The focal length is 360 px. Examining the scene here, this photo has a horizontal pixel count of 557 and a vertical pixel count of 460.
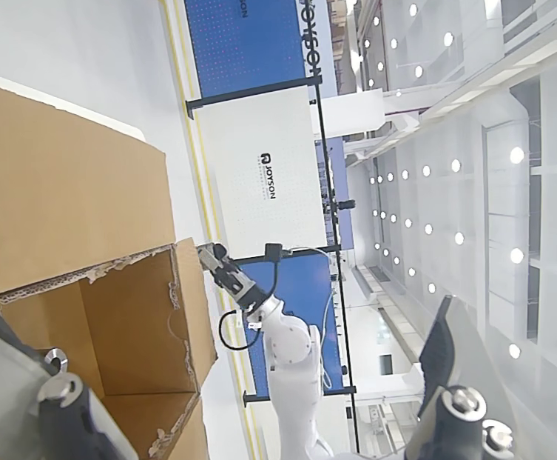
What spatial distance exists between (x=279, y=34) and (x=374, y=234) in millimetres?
5176

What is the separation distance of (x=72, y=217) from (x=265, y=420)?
3.664 metres

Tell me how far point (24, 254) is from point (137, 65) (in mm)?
2514

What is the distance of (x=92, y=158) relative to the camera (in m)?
0.298

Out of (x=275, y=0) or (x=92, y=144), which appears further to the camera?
(x=275, y=0)

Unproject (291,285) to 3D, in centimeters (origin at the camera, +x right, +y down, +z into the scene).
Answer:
(11.7, 51.3, 326.4)

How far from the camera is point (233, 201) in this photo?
3.237 metres

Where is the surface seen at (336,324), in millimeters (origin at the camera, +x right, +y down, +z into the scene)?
(554, 889, 3271)

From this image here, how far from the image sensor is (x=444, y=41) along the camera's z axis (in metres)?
5.627

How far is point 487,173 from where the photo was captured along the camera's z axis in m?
5.331

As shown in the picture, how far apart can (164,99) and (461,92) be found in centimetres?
401.6

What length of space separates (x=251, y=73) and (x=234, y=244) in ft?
4.707

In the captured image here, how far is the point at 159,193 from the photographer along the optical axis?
1.435ft

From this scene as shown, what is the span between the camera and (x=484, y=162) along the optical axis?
210.59 inches

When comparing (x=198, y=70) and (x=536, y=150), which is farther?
(x=536, y=150)

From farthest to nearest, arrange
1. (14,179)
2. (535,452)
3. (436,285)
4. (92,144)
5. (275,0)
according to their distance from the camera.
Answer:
(436,285), (535,452), (275,0), (92,144), (14,179)

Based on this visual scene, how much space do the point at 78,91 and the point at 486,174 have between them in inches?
212.88

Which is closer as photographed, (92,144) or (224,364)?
(92,144)

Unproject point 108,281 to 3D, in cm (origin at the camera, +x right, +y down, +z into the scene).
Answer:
(-24.1, 7.2, 49.0)

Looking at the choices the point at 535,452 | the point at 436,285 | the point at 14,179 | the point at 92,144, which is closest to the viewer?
the point at 14,179

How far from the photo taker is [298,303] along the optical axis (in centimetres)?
326.2

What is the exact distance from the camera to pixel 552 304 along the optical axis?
4.346 meters

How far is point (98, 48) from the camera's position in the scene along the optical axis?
1.912 meters
